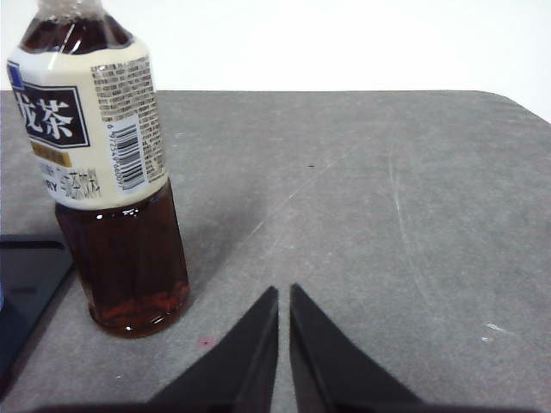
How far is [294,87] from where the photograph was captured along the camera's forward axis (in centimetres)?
67.9

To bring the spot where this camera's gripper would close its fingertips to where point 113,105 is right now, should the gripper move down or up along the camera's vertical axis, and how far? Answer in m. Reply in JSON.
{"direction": "up", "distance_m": 0.074}

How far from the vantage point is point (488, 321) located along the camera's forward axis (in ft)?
0.87

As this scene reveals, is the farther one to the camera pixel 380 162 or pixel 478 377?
pixel 380 162

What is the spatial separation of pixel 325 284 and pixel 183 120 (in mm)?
366

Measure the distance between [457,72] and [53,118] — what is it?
2.199 ft

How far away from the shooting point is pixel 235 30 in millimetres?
626

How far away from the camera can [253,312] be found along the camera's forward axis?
0.10 meters

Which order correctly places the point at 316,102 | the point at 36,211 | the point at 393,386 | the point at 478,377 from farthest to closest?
1. the point at 316,102
2. the point at 36,211
3. the point at 478,377
4. the point at 393,386

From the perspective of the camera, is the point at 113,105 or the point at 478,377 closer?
the point at 113,105

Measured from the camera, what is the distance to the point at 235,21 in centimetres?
61.9

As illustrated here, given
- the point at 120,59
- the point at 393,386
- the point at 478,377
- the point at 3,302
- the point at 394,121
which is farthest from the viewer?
the point at 394,121

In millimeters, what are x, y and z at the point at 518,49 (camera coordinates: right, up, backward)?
(395, 261, -650)

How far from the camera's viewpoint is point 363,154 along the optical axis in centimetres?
47.6

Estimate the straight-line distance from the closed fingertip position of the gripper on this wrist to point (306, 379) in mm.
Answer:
35

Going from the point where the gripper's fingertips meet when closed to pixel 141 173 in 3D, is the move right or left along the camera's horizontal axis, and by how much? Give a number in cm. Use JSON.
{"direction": "left", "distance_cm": 7.2}

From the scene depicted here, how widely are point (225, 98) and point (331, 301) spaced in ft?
1.51

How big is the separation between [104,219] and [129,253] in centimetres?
2.6

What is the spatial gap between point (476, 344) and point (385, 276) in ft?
0.25

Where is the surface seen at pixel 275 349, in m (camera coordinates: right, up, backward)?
(-0.002, -0.039, -0.106)

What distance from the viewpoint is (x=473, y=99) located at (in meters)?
0.67

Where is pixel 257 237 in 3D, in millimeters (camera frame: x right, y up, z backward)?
(-21, -28, -337)

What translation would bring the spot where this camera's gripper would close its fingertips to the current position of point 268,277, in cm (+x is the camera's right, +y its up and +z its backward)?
(-1.2, -2.6, -17.3)

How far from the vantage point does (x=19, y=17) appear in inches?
23.78

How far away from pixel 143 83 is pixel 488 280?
27.6cm

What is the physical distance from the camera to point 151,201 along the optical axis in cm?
21.0

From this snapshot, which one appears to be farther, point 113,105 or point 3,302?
point 3,302
